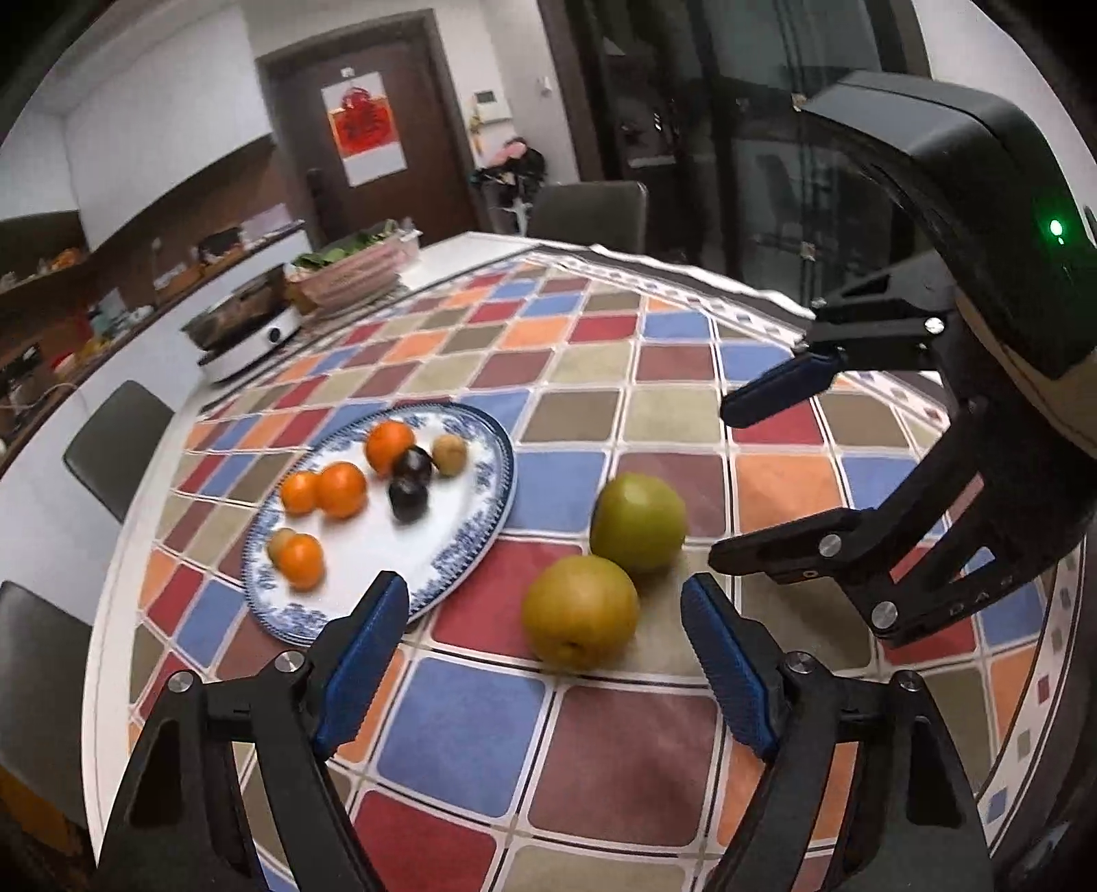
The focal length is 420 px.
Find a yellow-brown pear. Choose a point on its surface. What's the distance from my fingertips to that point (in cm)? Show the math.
Where the fingertips would meet: at (543, 576), depth ≈ 13.1 cm
Yellow-brown pear: at (579, 608), depth ≈ 15.0 cm
Ahead = object depth − fingertip depth = 15.0 − 13.1 = 1.9 cm
Right of the fingertips ≈ 1.3 cm
Down from the fingertips ≈ 1.8 cm
Straight-line distance = √(ahead² + right² + down²) = √(1.9² + 1.3² + 1.8²) = 2.9 cm
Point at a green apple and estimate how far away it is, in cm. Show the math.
Pixel: (639, 521)
Opposite edges: (597, 498), (681, 547)
Span in the image = √((681 − 597)² + (547 − 498)²) = 97 px
Physical span ≈ 4.5 cm
Depth = focal length × physical span ÷ span in the image = 420 × 4.5 ÷ 97 = 19.5 cm
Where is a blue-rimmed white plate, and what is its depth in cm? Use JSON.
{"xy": [384, 549], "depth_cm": 24.8}
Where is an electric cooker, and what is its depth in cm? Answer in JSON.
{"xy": [240, 337], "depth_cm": 62.1}
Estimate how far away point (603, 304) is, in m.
0.466
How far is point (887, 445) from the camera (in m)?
0.223
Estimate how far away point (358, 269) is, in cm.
64.6
